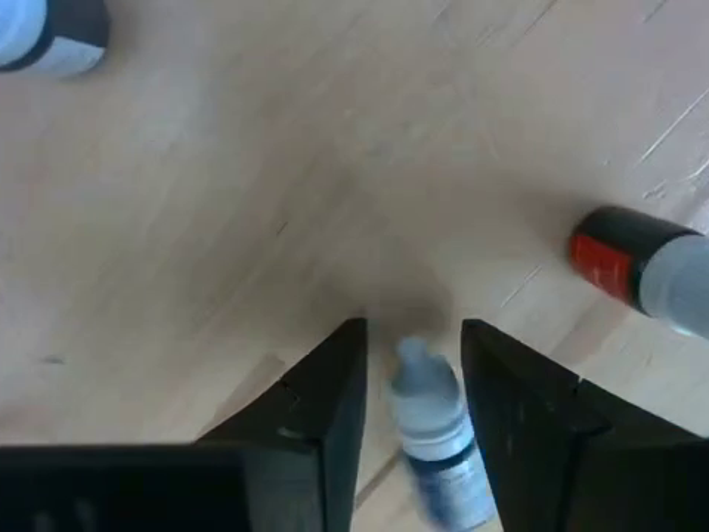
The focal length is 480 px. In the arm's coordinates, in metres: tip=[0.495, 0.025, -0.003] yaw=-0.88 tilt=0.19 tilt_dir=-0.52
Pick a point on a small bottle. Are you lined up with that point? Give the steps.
Small bottle: pixel (432, 430)
Where the gripper would land: (419, 340)
Error right in the image ≈ 0.003 m
Error up in the image ≈ -0.019 m
Image right, in the arm's axes = (cos(yaw), sin(yaw)) = (cos(-0.88), sin(-0.88)) = (0.637, -0.771)
Image up, in the arm's axes = (-sin(yaw), cos(yaw)) = (0.771, 0.637)
Move = error right * image right + error up * image up = 0.003 * (0.637, -0.771) + (-0.019) * (0.771, 0.637) = (-0.013, -0.014) m
New position = tip + move = (0.495, 0.025) + (-0.013, -0.014) = (0.482, 0.011) m
Distance to move = sqrt((-0.013)^2 + (-0.014)^2) = 0.019 m
Lined up (within 0.02 m)? 0.019 < 0.02, so yes
